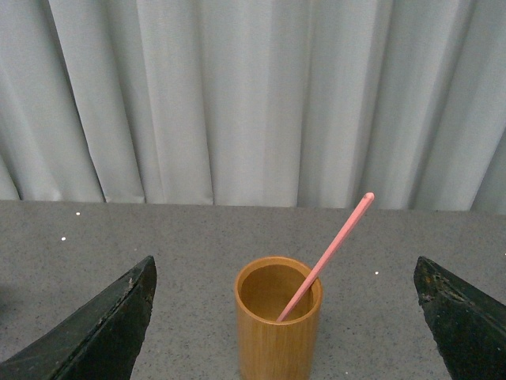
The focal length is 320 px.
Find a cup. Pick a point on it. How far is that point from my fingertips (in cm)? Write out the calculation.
Where the fingertips would meet: pixel (278, 264), depth ≈ 10.0 cm
Cup: pixel (277, 350), depth ≈ 27.5 cm
Ahead = object depth - fingertip depth = 27.5 - 10.0 = 17.5 cm
Right of the fingertips ≈ 1.3 cm
Down from the fingertips ≈ 11.5 cm
Distance = sqrt(ahead^2 + right^2 + down^2) = sqrt(17.5^2 + 1.3^2 + 11.5^2) = 21.0 cm
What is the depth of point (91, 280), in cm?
47.0
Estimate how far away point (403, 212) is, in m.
0.624
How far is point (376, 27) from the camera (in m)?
0.482
